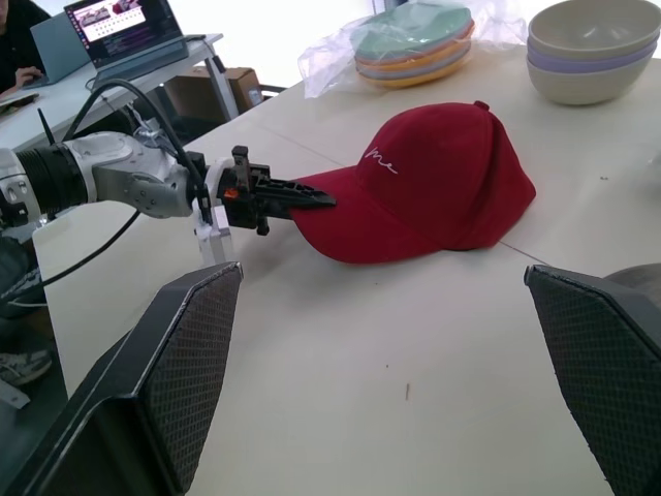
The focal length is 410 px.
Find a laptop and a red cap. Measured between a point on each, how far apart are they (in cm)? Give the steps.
Laptop: pixel (131, 38), depth ≈ 139.1 cm
Red cap: pixel (437, 183), depth ≈ 37.1 cm
Difference in the image plane ≈ 101.6 cm
Depth difference = 139.1 − 37.1 = 102.0 cm
Distance = √(difference in the image plane² + depth difference²) = √(101.6² + 102.0²) = 144.0 cm
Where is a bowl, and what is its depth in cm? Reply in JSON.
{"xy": [589, 88], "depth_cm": 46.3}
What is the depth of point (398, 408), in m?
0.285
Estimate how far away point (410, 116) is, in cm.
38.0
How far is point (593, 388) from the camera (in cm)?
7.6
